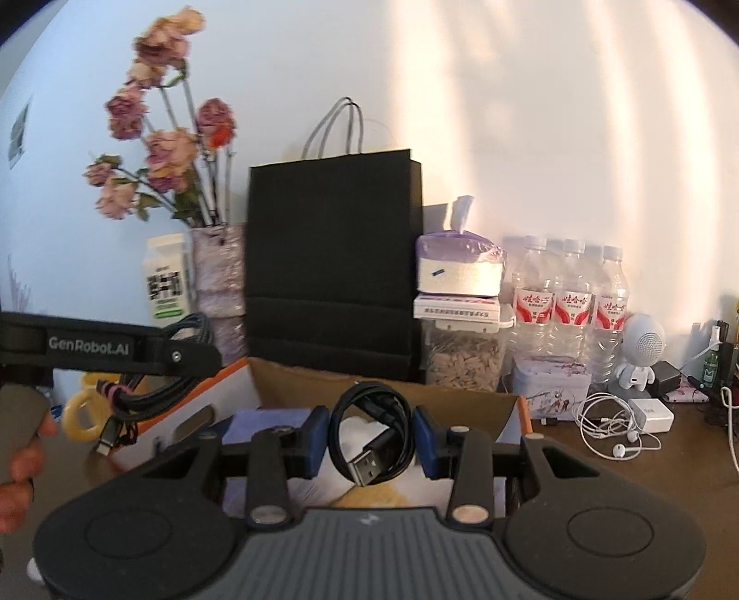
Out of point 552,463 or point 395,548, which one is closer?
point 395,548

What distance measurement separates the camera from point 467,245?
37.0 cm

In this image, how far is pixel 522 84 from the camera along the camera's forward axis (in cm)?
39.0

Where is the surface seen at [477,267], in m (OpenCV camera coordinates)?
(0.121, -0.074, 0.376)

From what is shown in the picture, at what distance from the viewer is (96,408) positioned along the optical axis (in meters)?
0.31

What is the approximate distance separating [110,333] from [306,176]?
0.38m

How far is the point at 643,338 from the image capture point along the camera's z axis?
1.286 ft

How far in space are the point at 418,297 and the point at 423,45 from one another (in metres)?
0.43

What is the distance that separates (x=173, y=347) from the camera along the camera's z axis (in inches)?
6.08

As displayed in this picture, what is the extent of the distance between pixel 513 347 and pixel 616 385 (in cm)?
20.0

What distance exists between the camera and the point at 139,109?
33.1cm

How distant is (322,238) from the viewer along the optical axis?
17.47 inches

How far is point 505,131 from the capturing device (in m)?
0.43

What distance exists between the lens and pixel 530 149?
0.42 meters

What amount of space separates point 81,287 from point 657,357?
147.6cm

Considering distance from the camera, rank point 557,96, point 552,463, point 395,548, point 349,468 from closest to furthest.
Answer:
1. point 395,548
2. point 552,463
3. point 349,468
4. point 557,96

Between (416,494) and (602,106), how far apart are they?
1.951ft

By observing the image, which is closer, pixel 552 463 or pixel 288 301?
pixel 552 463

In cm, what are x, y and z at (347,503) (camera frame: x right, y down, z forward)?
(-1.6, 11.3, 20.7)

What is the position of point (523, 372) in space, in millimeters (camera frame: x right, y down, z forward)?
(191, 50, 399)

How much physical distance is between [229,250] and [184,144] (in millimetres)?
182

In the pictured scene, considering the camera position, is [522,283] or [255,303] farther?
[255,303]

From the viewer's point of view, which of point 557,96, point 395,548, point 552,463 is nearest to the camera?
point 395,548
